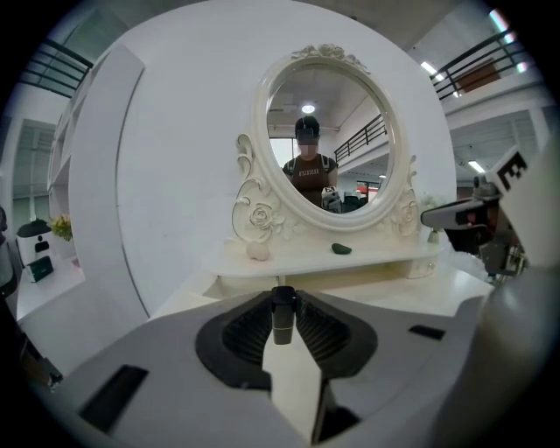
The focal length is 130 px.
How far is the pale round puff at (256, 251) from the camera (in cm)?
29.6
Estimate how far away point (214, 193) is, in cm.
40.0
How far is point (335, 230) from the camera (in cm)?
36.7
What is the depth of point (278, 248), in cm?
37.4
